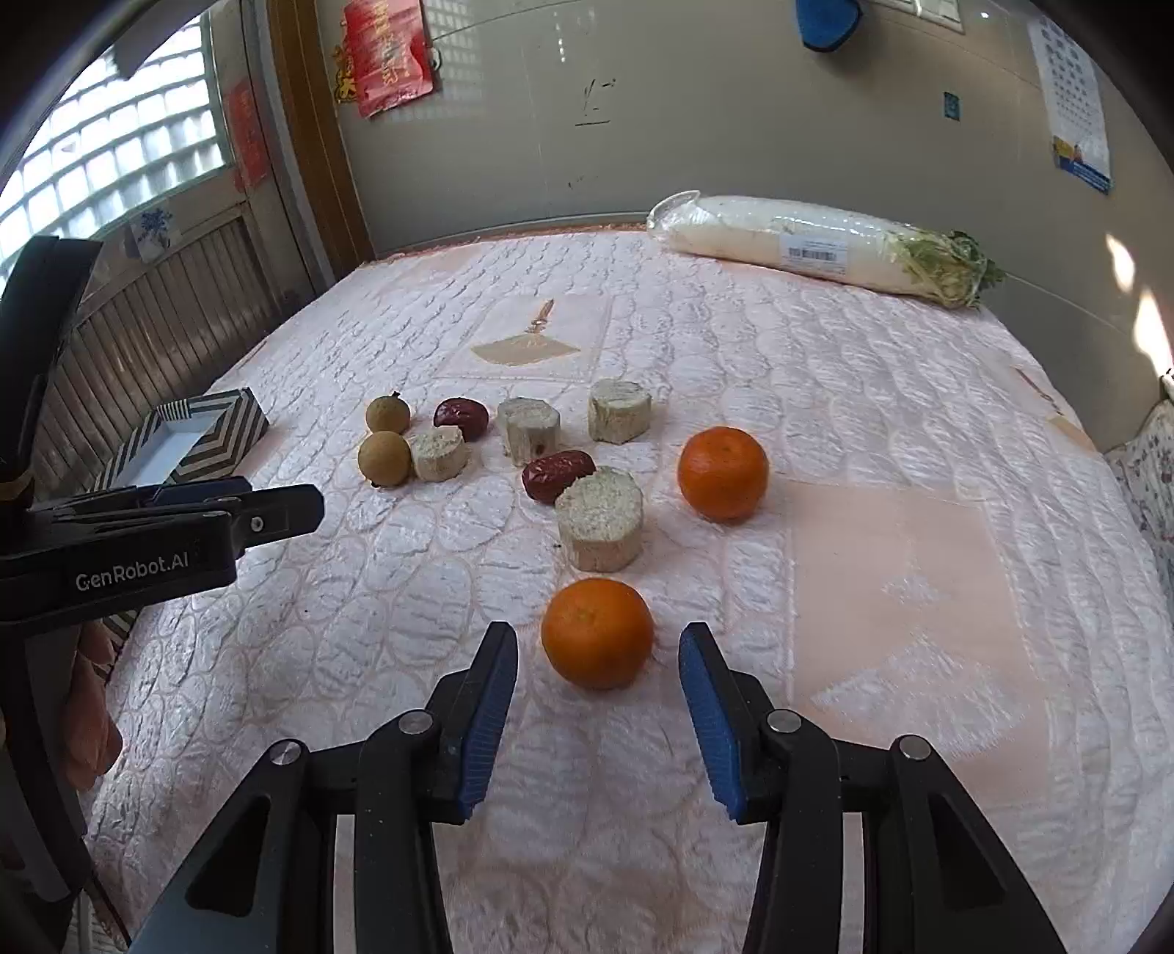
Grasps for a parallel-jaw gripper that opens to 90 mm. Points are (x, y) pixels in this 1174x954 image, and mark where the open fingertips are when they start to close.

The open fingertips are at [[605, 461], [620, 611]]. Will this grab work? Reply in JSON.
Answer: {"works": false, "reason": "blocked"}

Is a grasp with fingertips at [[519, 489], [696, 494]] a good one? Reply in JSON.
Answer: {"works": false, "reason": "slips"}

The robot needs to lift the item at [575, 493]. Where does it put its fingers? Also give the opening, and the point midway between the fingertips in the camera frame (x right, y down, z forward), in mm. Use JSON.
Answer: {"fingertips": [[531, 538], [673, 516]], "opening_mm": 52, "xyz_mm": [5, 2, 163]}

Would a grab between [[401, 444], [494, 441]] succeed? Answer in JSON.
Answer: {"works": false, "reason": "slips"}

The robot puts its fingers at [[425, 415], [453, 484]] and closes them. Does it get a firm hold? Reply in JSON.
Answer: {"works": true}

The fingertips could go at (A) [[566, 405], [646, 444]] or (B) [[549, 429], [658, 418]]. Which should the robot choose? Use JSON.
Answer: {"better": "A", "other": "blocked"}

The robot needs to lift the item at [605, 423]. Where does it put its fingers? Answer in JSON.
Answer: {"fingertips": [[609, 374], [629, 462]]}

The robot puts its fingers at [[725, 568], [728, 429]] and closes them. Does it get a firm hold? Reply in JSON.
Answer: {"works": true}

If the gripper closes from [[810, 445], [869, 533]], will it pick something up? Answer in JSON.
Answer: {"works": false, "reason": "misses"}

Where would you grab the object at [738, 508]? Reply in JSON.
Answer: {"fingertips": [[650, 479], [790, 498]]}

